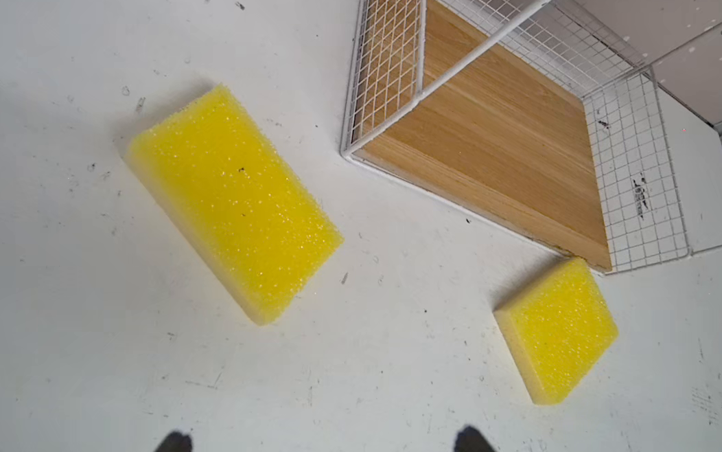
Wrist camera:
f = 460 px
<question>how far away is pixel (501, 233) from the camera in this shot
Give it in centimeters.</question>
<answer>About 40.7 centimeters.</answer>
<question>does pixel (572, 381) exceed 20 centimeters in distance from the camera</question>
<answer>Yes.</answer>
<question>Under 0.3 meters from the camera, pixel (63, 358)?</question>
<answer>Yes.</answer>
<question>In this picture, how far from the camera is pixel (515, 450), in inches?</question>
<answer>13.7 inches from the camera.</answer>
